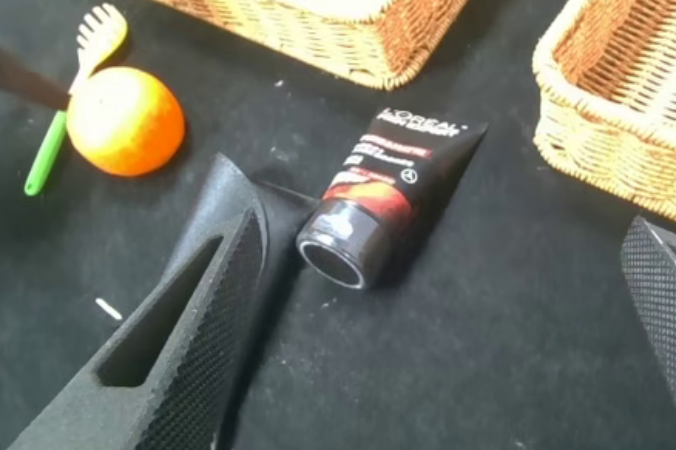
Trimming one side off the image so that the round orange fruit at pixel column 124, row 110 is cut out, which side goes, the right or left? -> left
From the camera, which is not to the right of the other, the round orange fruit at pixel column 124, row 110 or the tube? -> the round orange fruit
